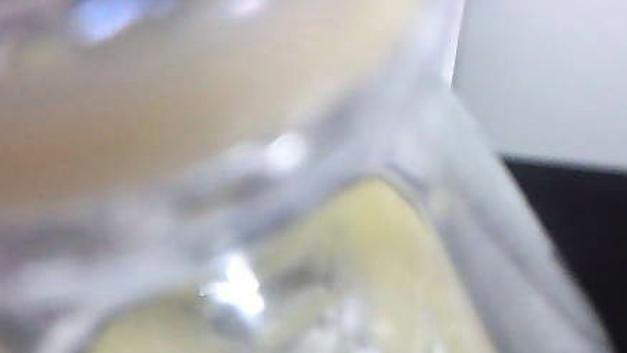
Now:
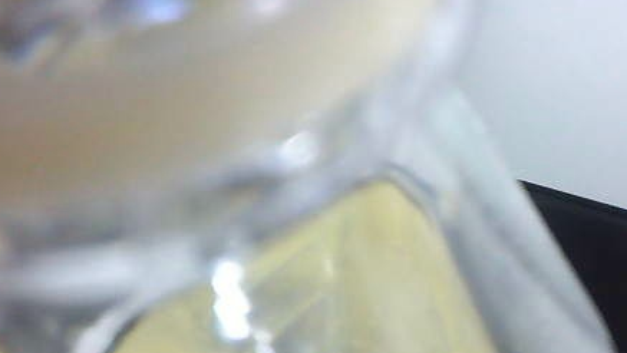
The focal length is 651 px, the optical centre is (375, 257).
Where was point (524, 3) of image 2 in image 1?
out of view
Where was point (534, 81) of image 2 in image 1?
[560, 62]
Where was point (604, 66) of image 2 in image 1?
out of view
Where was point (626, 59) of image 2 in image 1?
out of view
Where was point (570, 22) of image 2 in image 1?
out of view
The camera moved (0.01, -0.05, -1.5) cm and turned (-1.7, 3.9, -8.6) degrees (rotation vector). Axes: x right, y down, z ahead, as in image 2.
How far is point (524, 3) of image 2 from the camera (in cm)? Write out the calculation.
In image 1: out of view, so can't triangulate
Depth by eye: about 32.8 cm
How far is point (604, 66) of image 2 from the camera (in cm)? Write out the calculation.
In image 1: out of view, so can't triangulate
Depth by eye: about 31.7 cm
